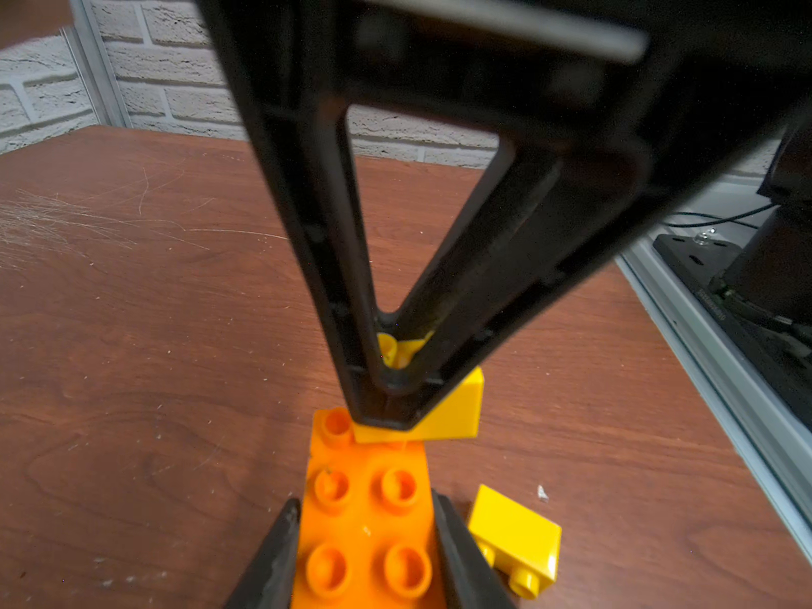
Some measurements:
If the end effector should aim straight at the small yellow lego brick at pixel (516, 538), what in-plane move is needed, in millimetres? Answer in JSON. Count right and up as positive.

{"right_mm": 54, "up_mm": -36}

Please estimate the fingertips' distance from the orange brick at pixel (368, 542). [millimetres] Answer in JSON.

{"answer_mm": 13}

How far ahead of your fingertips is the small yellow lego brick at pixel (516, 538), counting only the way the gripper faces, in millimetres? Answer in JSON.

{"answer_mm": 14}

